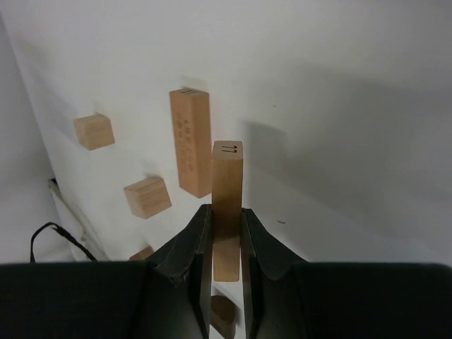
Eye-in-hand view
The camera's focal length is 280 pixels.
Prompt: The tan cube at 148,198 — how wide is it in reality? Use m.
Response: 0.037

